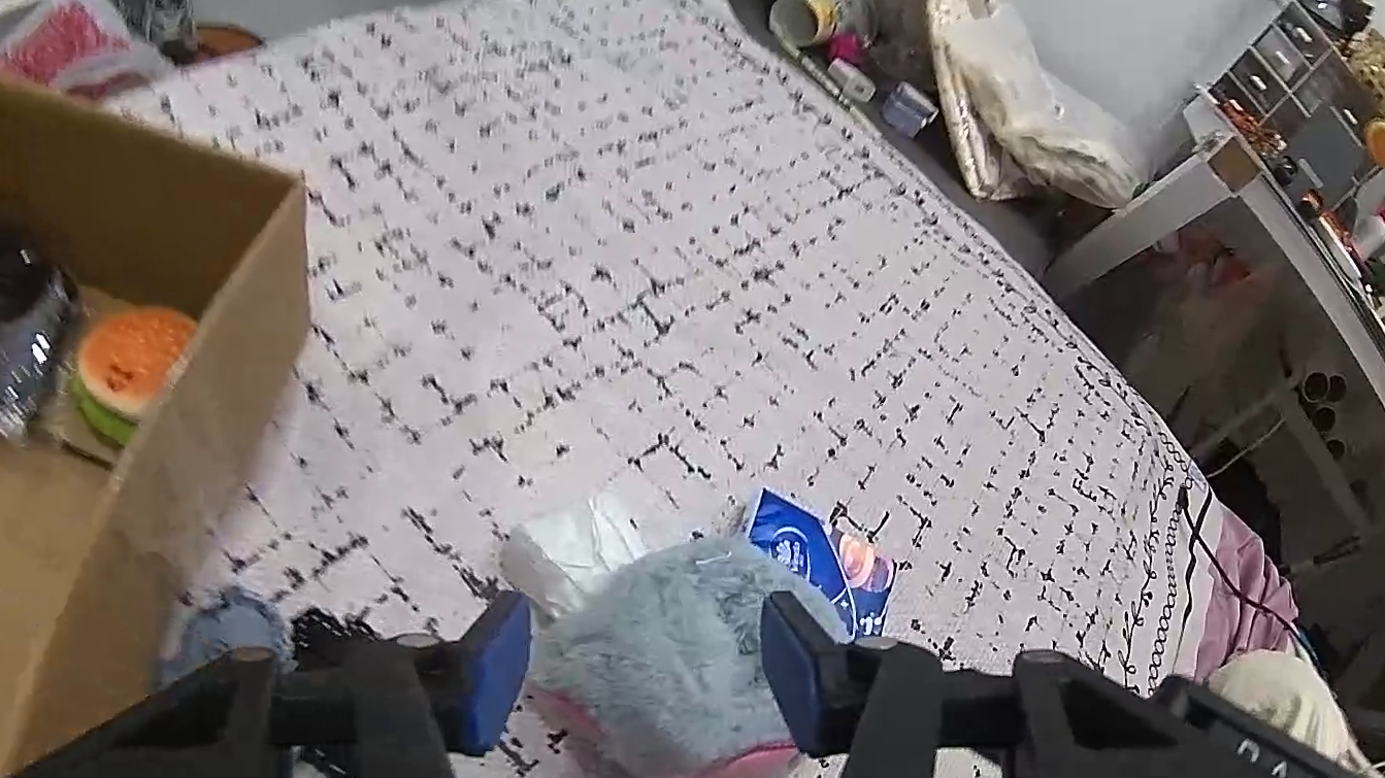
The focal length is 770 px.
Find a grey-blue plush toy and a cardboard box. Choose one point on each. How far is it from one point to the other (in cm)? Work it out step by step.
Grey-blue plush toy: at (654, 675), depth ≈ 21.0 cm
Cardboard box: at (6, 586), depth ≈ 18.4 cm
Difference in the image plane ≈ 21.6 cm
Depth difference = 21.0 - 18.4 = 2.6 cm
Distance = √(difference in the image plane² + depth difference²) = √(21.6² + 2.6²) = 21.8 cm
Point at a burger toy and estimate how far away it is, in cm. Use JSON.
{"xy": [127, 354], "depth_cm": 21.4}
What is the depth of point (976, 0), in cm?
71.4
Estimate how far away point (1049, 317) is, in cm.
54.2
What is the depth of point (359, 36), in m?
0.402
